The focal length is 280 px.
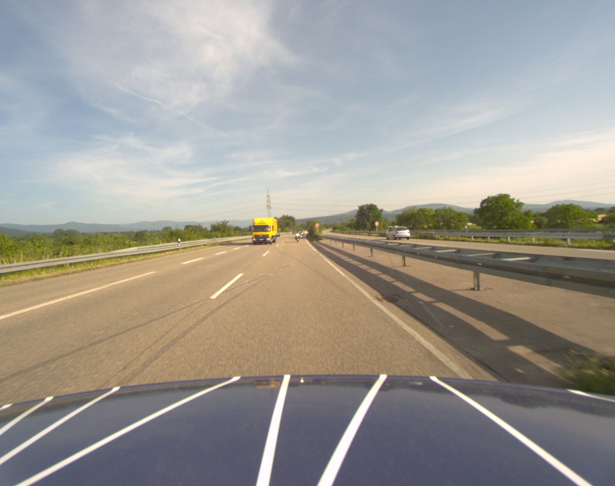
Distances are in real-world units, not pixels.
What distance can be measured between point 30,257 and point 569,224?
327 feet

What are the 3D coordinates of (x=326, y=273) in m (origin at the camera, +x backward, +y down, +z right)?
(-11.16, 1.18, 0.67)

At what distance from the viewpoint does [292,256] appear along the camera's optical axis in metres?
18.5

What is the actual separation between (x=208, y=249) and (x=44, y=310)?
888 inches

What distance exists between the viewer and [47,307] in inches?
251

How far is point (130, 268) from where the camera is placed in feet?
47.3

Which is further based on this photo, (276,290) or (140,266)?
(140,266)

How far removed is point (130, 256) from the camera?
59.9 feet

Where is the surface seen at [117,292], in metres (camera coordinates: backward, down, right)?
(-8.09, 1.46, -5.67)

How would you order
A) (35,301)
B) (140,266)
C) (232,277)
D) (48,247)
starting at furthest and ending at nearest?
(48,247), (140,266), (232,277), (35,301)

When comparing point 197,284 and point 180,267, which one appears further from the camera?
point 180,267

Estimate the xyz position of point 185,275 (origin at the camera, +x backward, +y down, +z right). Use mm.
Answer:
(-11022, 1276, -4902)

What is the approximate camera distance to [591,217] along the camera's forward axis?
75077 mm

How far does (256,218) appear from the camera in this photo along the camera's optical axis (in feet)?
117

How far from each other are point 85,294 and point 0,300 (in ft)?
7.80

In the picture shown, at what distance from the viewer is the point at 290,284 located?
29.3ft

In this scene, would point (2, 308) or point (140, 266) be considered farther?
point (140, 266)

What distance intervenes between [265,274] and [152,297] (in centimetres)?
459

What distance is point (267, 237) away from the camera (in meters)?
34.1

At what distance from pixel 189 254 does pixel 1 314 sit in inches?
664

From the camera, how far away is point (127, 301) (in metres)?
6.90

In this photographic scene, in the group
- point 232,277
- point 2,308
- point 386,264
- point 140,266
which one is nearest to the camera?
point 2,308

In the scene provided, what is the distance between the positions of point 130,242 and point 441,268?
28.7m
